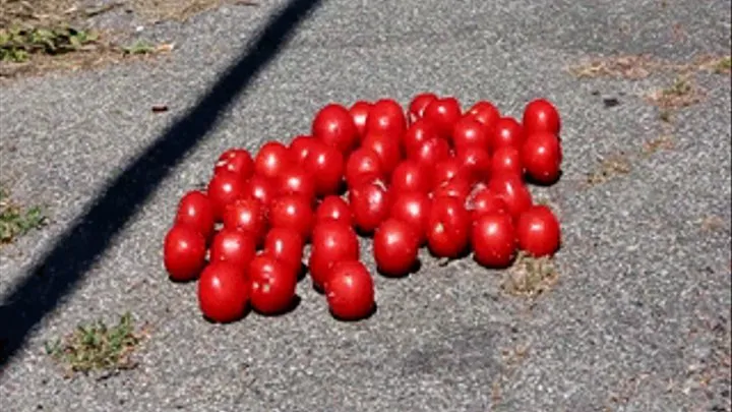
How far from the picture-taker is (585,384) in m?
4.27

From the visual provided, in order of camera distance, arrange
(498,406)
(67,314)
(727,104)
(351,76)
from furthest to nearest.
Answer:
(351,76), (67,314), (498,406), (727,104)

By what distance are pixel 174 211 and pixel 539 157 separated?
134cm

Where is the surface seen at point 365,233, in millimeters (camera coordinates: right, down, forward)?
(-2, 93, 5281)

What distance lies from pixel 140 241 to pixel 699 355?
7.05 feet

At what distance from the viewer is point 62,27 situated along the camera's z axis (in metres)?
7.53

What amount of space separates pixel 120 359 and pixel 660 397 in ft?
5.40

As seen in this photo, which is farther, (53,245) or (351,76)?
(351,76)

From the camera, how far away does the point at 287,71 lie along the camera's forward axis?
22.3ft

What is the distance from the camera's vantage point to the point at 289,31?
7.24 metres

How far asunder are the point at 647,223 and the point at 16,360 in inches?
80.5

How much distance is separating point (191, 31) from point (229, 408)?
3.34 meters

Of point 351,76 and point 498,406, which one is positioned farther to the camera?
point 351,76

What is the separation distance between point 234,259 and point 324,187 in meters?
0.60

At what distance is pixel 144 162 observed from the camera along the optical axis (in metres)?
6.09

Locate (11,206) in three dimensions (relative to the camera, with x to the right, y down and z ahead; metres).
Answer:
(-1.33, 0.00, 5.85)

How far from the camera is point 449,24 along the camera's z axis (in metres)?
7.12

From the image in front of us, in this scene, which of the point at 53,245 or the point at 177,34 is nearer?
the point at 53,245

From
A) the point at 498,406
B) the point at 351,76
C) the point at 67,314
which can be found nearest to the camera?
the point at 498,406

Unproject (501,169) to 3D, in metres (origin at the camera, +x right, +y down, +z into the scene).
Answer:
(0.47, -0.13, 5.35)

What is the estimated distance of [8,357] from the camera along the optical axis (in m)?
4.84

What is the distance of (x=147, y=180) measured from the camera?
5938mm

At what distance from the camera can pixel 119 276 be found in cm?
527
